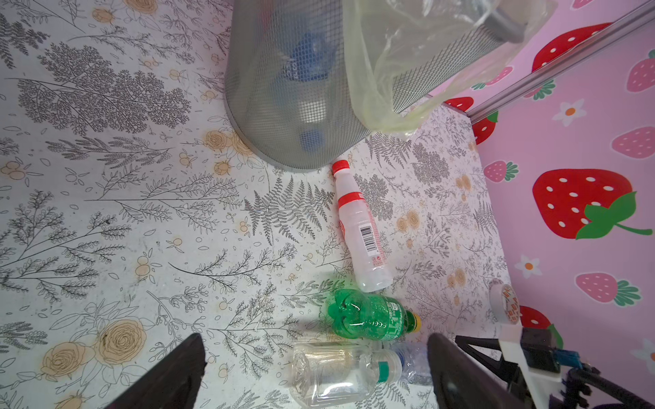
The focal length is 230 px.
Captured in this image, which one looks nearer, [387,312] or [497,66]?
[497,66]

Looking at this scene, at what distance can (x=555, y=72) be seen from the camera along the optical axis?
2.036 ft

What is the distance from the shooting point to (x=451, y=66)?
0.583ft

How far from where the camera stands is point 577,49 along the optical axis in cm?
58.0

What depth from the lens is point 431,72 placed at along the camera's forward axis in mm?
179

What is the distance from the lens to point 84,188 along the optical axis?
244mm

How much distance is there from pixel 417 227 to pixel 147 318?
48.0 cm

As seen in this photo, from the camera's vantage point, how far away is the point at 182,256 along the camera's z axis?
0.897ft

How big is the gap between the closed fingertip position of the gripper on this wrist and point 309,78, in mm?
202

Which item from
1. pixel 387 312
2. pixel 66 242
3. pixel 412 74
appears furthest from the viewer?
pixel 387 312

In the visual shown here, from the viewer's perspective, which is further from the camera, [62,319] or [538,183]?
[538,183]

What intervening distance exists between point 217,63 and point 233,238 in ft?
0.84

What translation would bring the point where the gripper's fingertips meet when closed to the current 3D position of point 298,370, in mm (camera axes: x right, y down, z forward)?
(-25, 138, 203)

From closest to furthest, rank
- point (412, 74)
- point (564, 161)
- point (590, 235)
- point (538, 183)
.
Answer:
1. point (412, 74)
2. point (590, 235)
3. point (564, 161)
4. point (538, 183)

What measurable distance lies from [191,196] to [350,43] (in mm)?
247

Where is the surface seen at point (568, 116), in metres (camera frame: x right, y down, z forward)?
(0.662, -0.246, 0.607)

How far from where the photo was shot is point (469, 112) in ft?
2.59

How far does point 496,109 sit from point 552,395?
2.546ft

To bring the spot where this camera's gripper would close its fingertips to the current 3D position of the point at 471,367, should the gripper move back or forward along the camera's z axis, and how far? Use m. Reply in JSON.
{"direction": "back", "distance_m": 0.022}

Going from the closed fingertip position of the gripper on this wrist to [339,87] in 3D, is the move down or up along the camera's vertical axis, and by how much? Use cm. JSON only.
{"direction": "up", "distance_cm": 15.6}

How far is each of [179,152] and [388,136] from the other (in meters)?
0.42

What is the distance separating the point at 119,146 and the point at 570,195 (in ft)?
3.12

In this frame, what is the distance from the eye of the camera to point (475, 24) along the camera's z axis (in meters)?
0.12

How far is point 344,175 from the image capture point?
391 mm

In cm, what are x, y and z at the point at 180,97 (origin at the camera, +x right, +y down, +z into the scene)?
(-18.9, -15.0, 31.3)

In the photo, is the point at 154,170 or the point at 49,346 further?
the point at 154,170

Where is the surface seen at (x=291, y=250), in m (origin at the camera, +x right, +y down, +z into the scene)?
(-0.040, 0.050, 0.343)
